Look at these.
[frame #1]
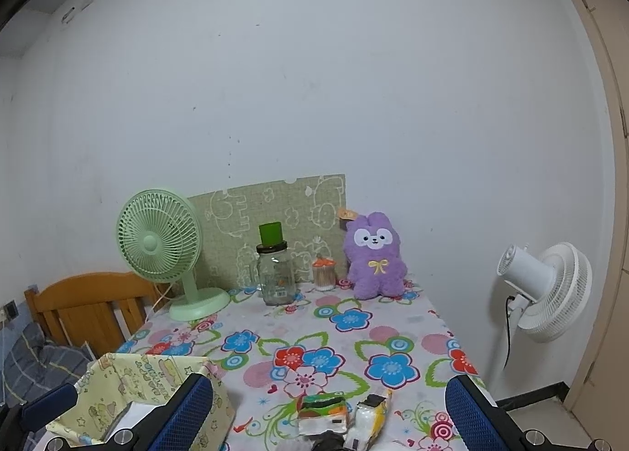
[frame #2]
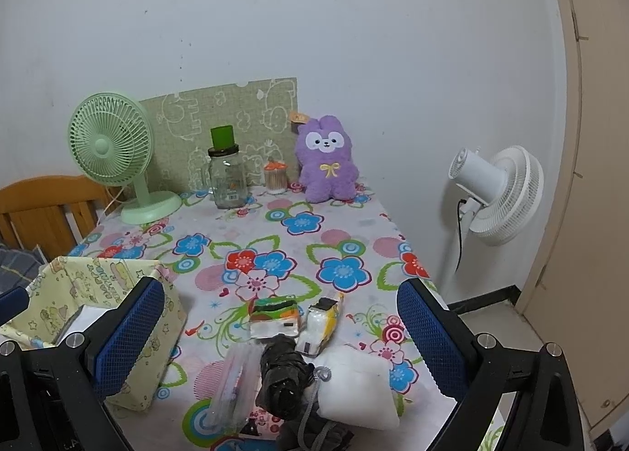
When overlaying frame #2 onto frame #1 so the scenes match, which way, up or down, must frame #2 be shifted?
down
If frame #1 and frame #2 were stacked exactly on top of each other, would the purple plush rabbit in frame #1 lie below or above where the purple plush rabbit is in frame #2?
below
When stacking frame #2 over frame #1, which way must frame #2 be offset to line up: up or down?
down
